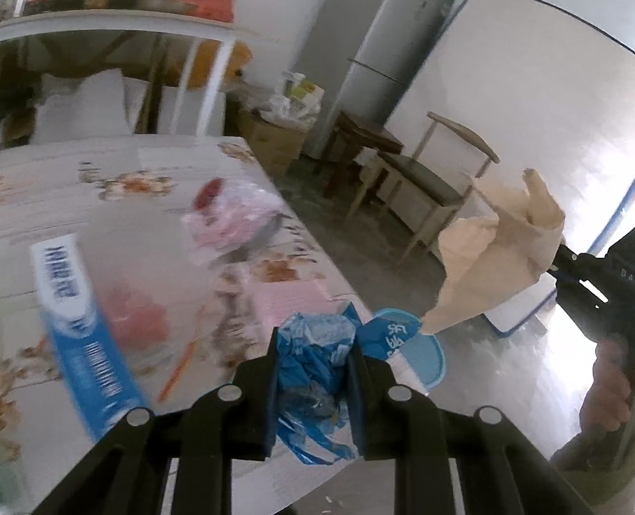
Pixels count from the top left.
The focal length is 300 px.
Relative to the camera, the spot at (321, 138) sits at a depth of 1820 mm.
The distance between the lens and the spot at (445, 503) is 39 mm.
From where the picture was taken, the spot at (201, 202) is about 296 mm away.
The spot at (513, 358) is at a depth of 1289 mm.
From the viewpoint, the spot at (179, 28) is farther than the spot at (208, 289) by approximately 238 mm.
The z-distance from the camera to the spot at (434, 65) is 1533 mm.
